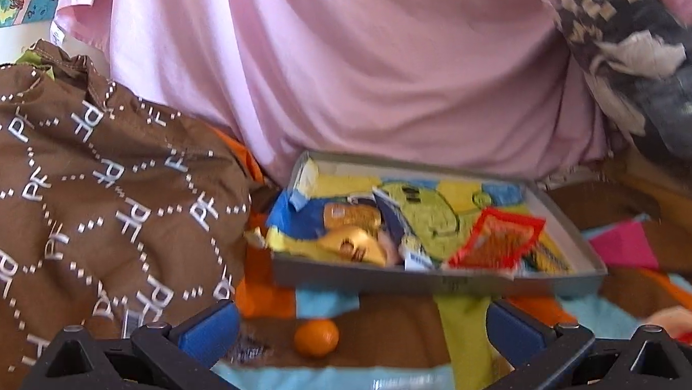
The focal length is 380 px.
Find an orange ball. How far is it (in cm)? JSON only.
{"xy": [316, 337], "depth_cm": 29.2}
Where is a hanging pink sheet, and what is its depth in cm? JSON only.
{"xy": [333, 11], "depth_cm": 50.6}
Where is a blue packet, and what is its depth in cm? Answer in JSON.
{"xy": [287, 214], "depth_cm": 40.9}
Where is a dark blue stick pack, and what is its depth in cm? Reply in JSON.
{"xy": [395, 224], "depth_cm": 41.1}
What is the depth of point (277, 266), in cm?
33.3
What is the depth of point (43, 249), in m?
0.226
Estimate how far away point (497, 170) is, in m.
0.597
